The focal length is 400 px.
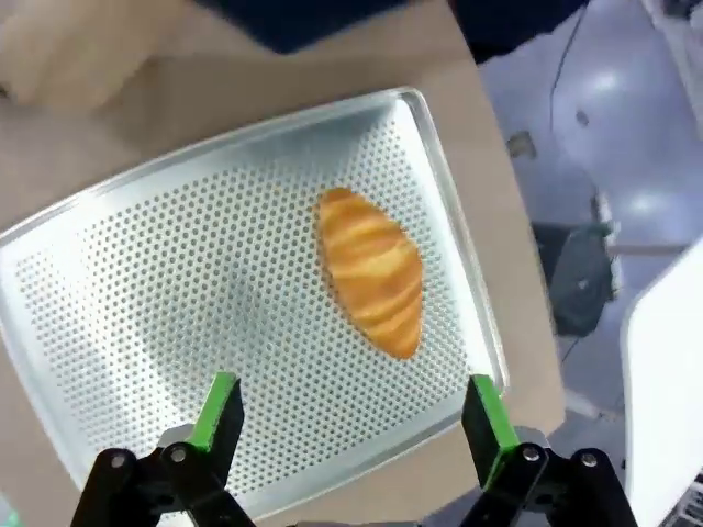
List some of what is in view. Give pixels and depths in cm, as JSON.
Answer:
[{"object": "tray", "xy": [166, 284], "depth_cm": 28.0}, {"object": "croissant", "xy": [371, 271], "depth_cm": 27.6}]

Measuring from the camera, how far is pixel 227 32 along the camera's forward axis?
28.3 centimetres

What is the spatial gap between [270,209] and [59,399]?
0.241 metres

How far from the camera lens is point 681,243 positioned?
1.854 m

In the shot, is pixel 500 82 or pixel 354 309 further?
pixel 500 82

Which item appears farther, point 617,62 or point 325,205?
point 617,62

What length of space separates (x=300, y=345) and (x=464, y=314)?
6.00 inches

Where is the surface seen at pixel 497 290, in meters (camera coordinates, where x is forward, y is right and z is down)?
(0.368, 0.140, 0.019)

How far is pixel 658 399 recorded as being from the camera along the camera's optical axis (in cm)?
48.0

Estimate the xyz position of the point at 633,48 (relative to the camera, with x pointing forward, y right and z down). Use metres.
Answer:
(1.672, 1.682, -1.327)

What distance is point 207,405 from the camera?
113mm

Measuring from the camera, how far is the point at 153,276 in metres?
0.277

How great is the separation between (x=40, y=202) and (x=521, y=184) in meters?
1.543

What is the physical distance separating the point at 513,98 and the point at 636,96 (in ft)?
3.364

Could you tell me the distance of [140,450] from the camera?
10.78 inches

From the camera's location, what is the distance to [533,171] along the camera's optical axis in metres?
1.463

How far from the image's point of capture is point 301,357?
1.027 ft

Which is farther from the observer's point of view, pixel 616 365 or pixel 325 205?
pixel 616 365
